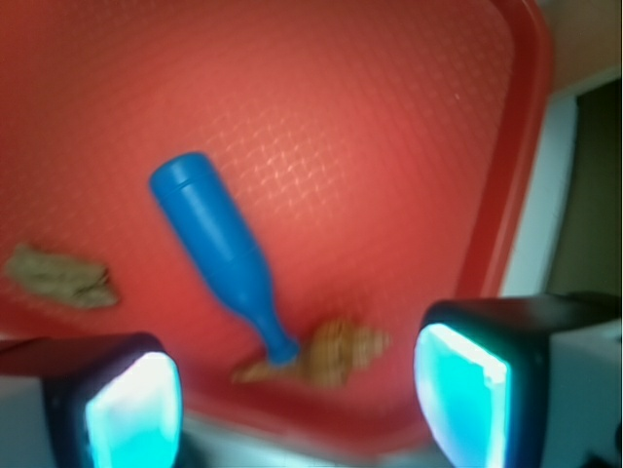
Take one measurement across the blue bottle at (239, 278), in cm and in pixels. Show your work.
Real size ≈ 12.4 cm
Opposite edges: (172, 160), (287, 361)
Size in pixels = √((287 - 172)² + (361 - 160)²) = 232 px
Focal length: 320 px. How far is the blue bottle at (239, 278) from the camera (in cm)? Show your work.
Depth = focal length × real size / size in pixels = 320 × 12.4 / 232 = 17.1 cm
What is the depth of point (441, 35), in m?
0.190
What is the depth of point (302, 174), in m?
0.187
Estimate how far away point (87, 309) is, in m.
0.179
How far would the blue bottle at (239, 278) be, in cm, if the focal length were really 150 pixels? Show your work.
Depth = focal length × real size / size in pixels = 150 × 12.4 / 232 = 8.0 cm
